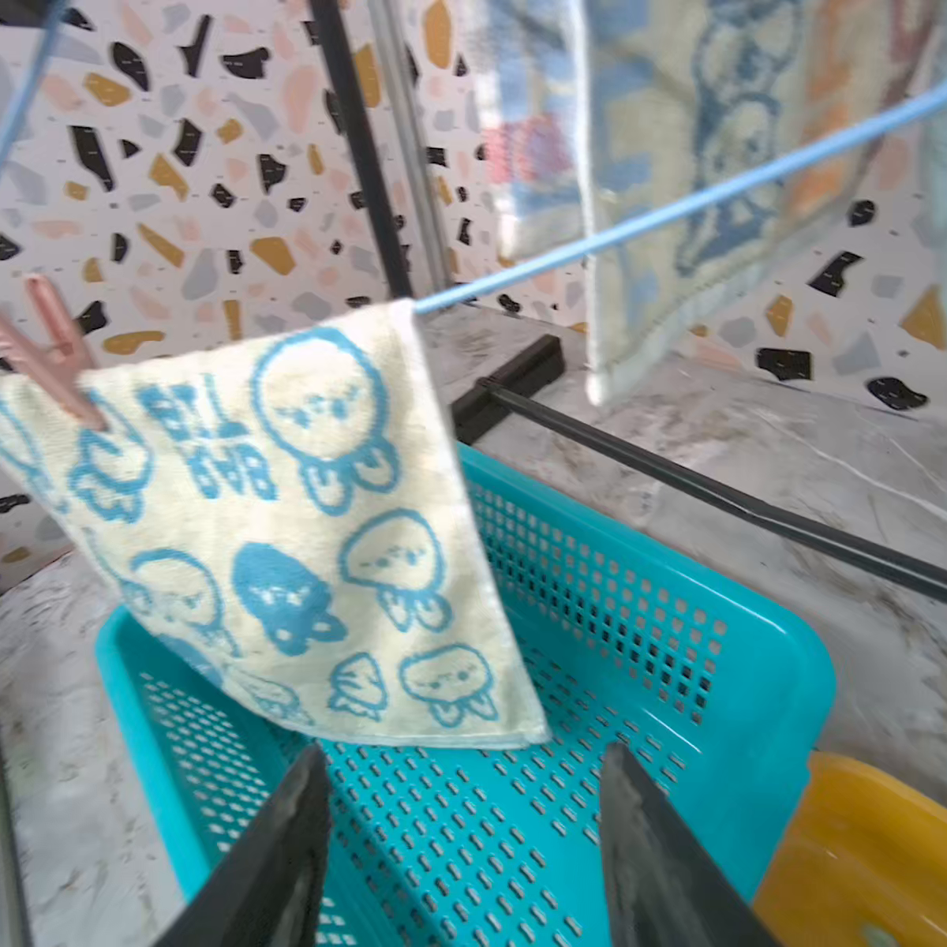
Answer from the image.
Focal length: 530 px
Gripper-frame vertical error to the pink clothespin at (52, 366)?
1.1 in up
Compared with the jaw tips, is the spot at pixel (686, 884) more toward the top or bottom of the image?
bottom
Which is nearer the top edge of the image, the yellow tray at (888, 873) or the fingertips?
the fingertips
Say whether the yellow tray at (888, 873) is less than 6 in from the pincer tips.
no
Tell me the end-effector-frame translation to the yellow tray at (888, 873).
7.7 in right, 7.0 in down, 3.2 in forward
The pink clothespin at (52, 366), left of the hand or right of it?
left
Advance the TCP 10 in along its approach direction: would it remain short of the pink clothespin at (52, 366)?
no
